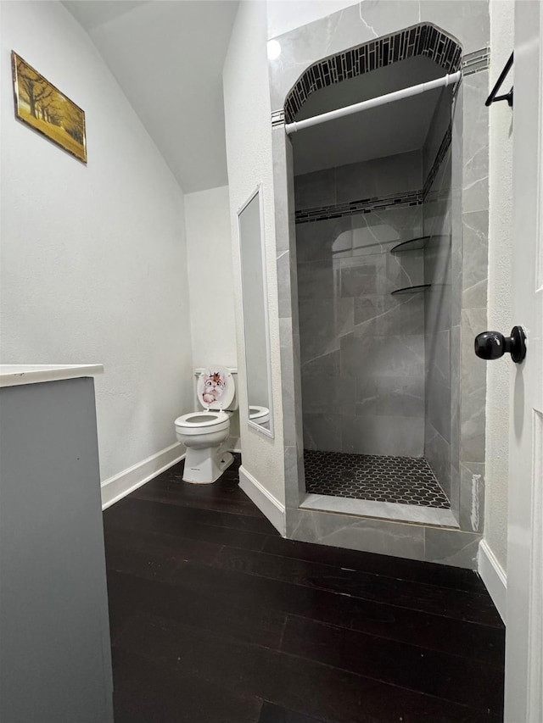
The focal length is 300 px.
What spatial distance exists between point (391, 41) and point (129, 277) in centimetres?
182

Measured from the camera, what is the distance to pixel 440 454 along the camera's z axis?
1.68 meters

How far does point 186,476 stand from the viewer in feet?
7.02

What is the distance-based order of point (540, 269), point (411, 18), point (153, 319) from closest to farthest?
point (540, 269), point (411, 18), point (153, 319)

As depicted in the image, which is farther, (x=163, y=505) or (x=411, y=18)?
(x=163, y=505)

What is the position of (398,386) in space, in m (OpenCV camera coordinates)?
(0.93, 0.18, 2.22)

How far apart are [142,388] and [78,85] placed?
1807 millimetres

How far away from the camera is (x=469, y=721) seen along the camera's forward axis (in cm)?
74

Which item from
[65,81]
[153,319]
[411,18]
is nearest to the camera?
[411,18]

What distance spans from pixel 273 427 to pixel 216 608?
75 centimetres

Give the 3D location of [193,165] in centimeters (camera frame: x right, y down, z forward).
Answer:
(-63, -159, 245)

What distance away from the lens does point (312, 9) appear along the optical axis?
1.26 meters

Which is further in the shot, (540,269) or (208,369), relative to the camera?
(208,369)

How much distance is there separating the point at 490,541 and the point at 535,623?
89 cm

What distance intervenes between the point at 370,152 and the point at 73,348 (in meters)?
2.29

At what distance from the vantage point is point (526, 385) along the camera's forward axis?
1.57 ft

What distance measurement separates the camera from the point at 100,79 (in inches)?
72.4

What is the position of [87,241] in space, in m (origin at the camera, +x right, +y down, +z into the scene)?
(-1.07, -0.70, 1.75)

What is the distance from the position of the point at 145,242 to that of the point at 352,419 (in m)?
2.04

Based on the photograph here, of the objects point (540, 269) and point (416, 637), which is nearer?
point (540, 269)

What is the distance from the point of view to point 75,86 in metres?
1.67

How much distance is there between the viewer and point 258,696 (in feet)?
2.68

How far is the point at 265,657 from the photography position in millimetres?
916
